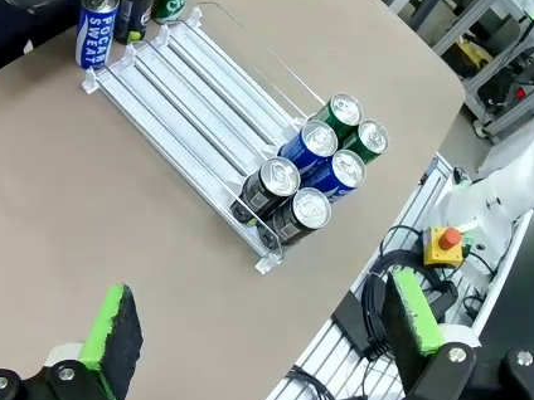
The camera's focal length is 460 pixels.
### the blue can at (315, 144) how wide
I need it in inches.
2.6

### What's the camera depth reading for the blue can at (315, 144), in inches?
22.1

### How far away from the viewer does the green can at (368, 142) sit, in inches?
23.4

